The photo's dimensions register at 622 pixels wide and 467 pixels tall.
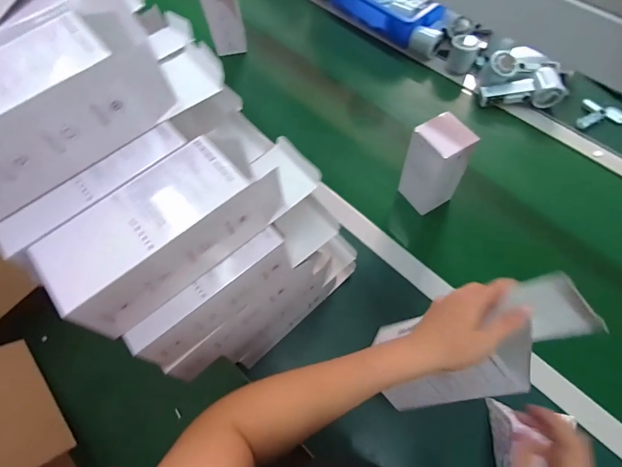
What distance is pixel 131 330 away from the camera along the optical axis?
318 mm

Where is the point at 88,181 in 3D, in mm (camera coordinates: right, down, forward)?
(-184, -43, 307)

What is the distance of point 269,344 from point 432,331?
0.944ft

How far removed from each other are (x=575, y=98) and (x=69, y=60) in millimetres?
930

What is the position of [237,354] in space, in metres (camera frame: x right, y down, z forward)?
(-0.098, 0.161, 0.494)

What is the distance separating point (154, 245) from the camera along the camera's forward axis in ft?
0.92

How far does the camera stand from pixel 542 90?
75.0cm

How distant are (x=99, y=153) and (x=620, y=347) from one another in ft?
2.81

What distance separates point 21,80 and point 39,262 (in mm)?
130

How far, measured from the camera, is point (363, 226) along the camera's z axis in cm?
68.0

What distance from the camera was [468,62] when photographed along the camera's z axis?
2.694 feet

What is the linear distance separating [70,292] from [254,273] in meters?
0.15

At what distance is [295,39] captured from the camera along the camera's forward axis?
1.06m

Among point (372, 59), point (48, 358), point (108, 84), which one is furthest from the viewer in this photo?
point (48, 358)

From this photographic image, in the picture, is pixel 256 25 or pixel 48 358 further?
pixel 48 358

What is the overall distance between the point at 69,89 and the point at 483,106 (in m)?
0.77

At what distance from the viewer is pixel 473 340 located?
0.33 metres

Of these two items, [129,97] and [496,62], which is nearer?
[129,97]

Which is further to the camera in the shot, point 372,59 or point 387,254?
point 372,59

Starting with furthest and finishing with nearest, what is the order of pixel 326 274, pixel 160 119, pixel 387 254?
pixel 387 254
pixel 326 274
pixel 160 119

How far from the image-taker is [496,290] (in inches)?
14.80

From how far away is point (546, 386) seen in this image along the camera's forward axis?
1.877 feet

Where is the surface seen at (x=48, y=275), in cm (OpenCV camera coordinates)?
(-19.2, 3.1, 27.1)
